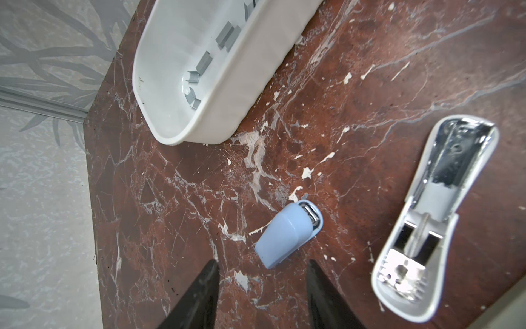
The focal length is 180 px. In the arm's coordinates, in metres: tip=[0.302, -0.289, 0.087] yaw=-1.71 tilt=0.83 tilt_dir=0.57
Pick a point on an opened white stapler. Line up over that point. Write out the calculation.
Opened white stapler: pixel (432, 216)
Going straight down, the gripper lands at: (297, 248)
Offset right in the picture: about 0.077 m
Offset up in the picture: about 0.023 m
Picture right, in the arm's axes = (cos(yaw), sin(yaw)) = (cos(-1.71), sin(-1.71)) = (-0.139, -0.990)
Picture up, in the arm's axes = (-sin(yaw), cos(yaw)) = (0.990, -0.139)
Move = offset right * picture right + offset up * picture up = 0.077 * (-0.139, -0.990) + 0.023 * (0.990, -0.139) = (0.012, -0.079) m
Goal = tip + move = (0.302, -0.289) + (0.012, -0.079) = (0.314, -0.368) m
Distance to move = sqrt(0.012^2 + (-0.079)^2) = 0.080 m
Lined up to begin with (within 0.02 m)? 0.080 >= 0.02, so no
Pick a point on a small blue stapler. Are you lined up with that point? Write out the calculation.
Small blue stapler: pixel (287, 233)
Going straight down, the gripper lands at: (297, 248)
Offset right in the picture: about -0.004 m
Offset up in the picture: about 0.009 m
Picture right, in the arm's axes = (cos(yaw), sin(yaw)) = (cos(-1.71), sin(-1.71)) = (-0.139, -0.990)
Picture up, in the arm's axes = (-sin(yaw), cos(yaw)) = (0.990, -0.139)
Move = offset right * picture right + offset up * picture up = -0.004 * (-0.139, -0.990) + 0.009 * (0.990, -0.139) = (0.009, 0.003) m
Goal = tip + move = (0.302, -0.289) + (0.009, 0.003) = (0.311, -0.286) m
Distance to move = sqrt(0.009^2 + 0.003^2) = 0.009 m
Lined up (within 0.02 m)? 0.009 < 0.02, so yes
